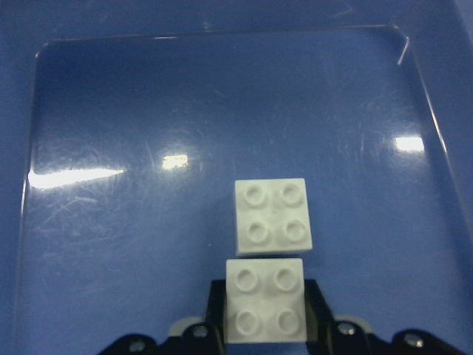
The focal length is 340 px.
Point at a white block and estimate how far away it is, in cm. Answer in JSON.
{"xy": [264, 308], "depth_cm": 14.1}
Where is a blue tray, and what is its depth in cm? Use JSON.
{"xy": [148, 125], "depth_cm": 18.2}
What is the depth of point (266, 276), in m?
0.145
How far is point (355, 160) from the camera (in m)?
0.183
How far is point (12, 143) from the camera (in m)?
0.166
